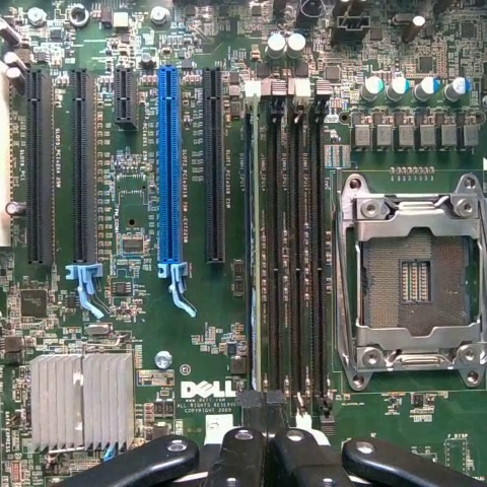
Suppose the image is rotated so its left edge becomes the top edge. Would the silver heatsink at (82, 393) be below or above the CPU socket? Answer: above
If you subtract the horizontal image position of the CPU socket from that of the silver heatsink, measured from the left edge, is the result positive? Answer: no
